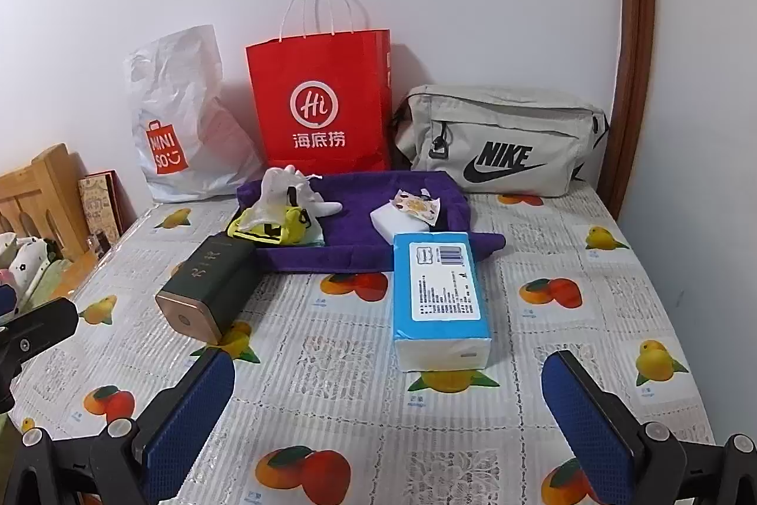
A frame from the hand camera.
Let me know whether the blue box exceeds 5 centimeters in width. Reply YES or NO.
YES
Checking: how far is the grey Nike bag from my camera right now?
56.2 centimeters
